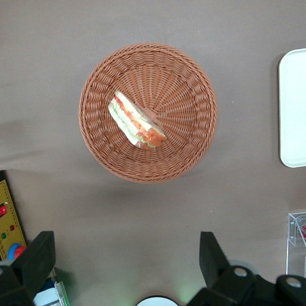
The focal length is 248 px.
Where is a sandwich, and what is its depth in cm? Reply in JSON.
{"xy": [135, 122], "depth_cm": 47.1}
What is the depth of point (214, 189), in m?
0.615
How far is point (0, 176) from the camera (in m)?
0.597
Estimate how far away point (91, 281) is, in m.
0.688
